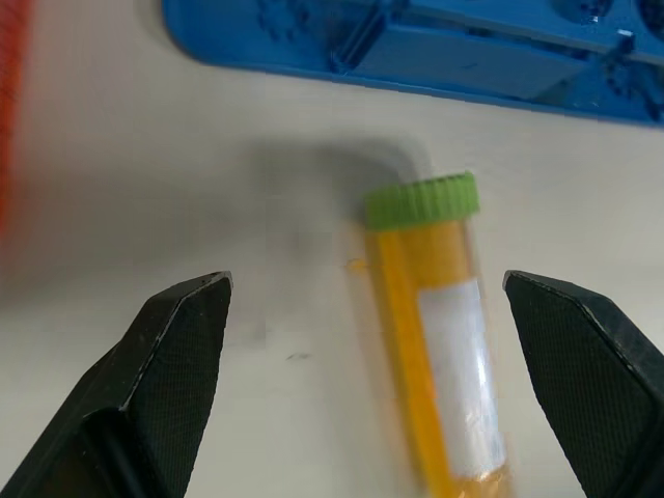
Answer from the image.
Operator: Find the true width of the ribbed matt green cap located at [446, 197].
Robot: 0.5 inches
Operator: depth from camera for the blue rack located at [579, 57]
Robot: 4.9 inches
Operator: What would a ruler say the ribbed matt green cap located at [446, 197] is, lengthwise?
Robot: 1.3 inches
